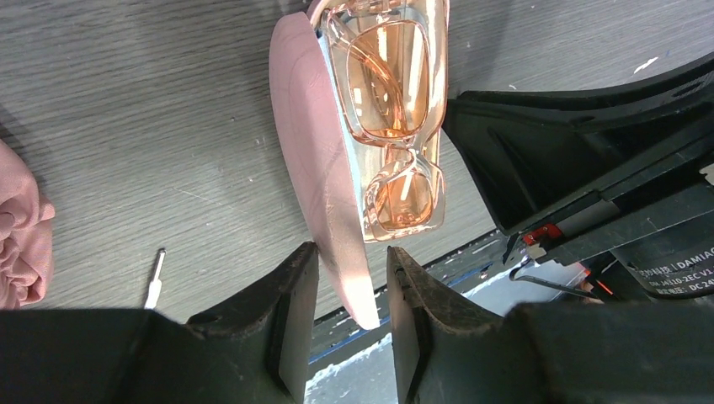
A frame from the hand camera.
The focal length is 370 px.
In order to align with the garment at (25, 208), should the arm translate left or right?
left
